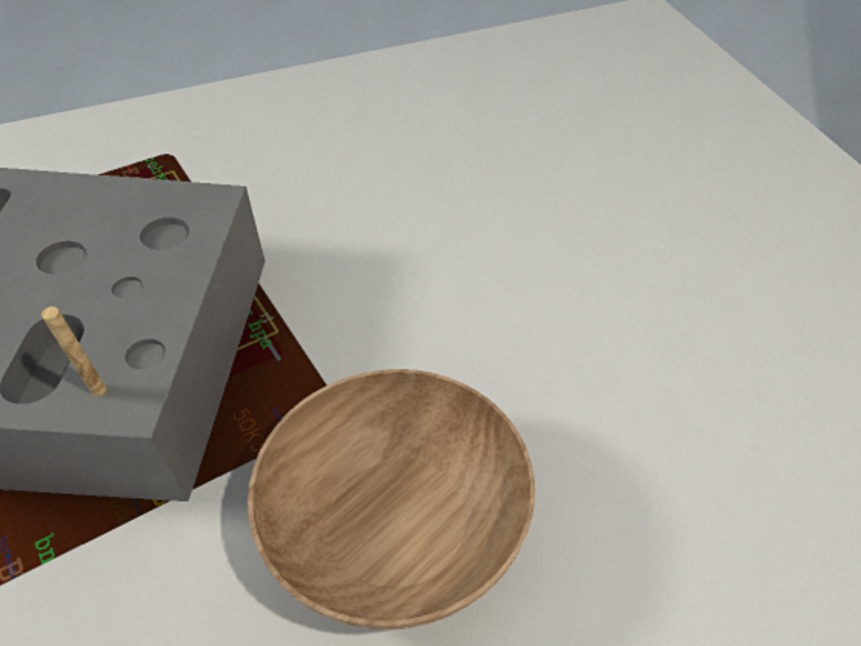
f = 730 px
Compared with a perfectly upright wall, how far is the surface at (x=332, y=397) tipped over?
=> 13°.
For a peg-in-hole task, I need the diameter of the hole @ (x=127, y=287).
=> 18 mm.
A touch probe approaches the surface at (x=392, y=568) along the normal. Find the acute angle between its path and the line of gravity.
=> 0°.
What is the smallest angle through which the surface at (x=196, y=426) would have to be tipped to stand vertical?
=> 0°.
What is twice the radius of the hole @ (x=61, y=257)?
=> 29 mm.
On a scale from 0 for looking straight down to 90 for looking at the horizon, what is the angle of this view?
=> 40°.
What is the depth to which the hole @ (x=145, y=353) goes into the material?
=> 5 mm.
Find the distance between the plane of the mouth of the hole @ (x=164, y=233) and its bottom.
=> 6 mm.
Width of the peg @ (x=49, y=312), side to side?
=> 8 mm.
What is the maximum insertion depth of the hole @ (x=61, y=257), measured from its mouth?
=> 6 mm.
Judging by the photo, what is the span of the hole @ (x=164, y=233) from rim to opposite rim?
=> 30 mm.
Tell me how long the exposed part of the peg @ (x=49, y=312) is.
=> 64 mm.
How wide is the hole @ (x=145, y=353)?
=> 22 mm.
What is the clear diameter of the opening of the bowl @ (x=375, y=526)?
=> 151 mm.
